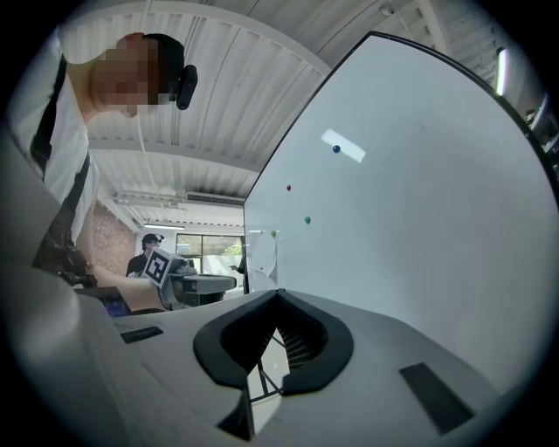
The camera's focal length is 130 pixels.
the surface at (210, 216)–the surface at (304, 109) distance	4349 millimetres.
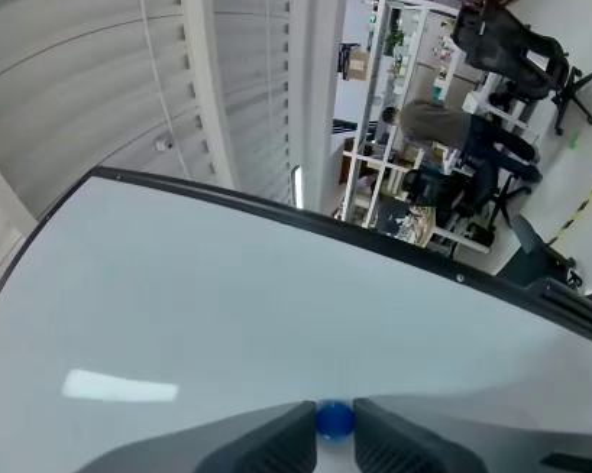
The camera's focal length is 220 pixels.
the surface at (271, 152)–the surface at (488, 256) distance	3648 millimetres.
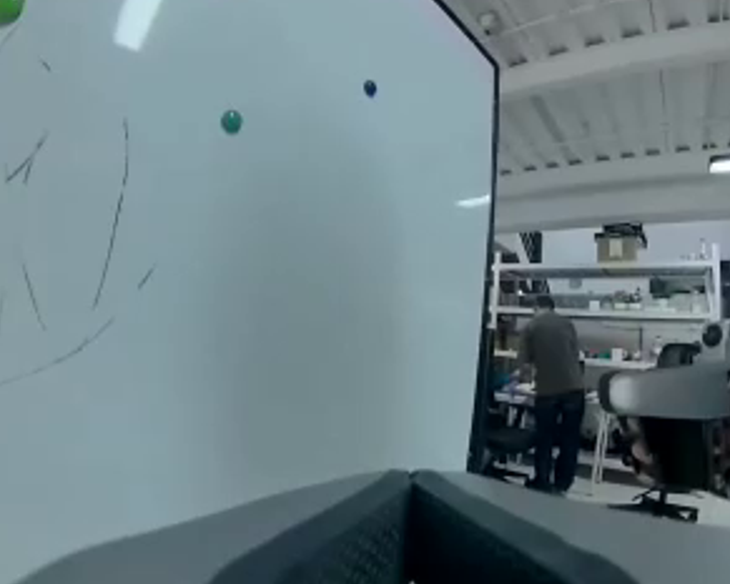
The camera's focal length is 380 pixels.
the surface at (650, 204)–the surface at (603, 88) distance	1922 millimetres.
